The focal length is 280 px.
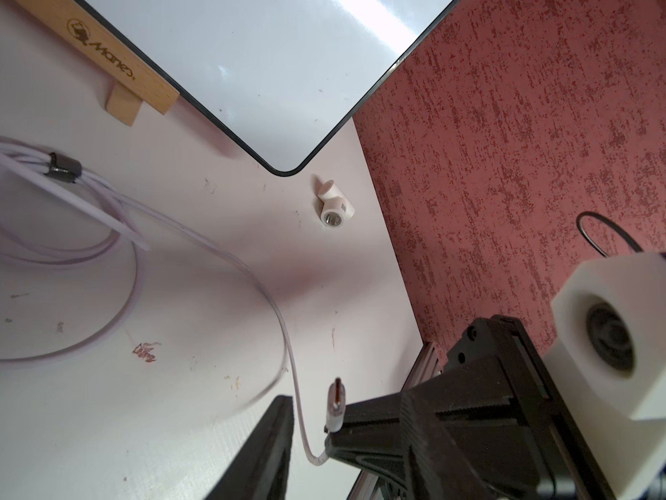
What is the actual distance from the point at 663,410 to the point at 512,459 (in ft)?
0.182

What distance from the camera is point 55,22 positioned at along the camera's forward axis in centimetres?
17.4

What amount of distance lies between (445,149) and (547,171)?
22.2 cm

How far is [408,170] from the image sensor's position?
725 mm

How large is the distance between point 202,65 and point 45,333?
0.198 m

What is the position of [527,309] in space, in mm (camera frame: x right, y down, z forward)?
(455, 130, 632)

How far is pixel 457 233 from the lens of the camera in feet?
2.252

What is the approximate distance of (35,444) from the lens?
0.156 m

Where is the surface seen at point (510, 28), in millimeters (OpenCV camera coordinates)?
(385, -447, 581)

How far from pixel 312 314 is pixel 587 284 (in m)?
0.316

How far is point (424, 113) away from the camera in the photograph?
0.690 meters

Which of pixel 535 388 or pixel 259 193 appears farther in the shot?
pixel 259 193

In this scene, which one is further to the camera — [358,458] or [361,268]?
[361,268]

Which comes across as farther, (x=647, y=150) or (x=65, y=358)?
(x=647, y=150)

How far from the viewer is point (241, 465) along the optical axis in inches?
2.60

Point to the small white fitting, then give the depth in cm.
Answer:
(333, 208), 43.8 cm

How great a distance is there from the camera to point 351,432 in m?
0.126

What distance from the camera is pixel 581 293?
8.4 cm

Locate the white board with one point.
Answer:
(274, 66)
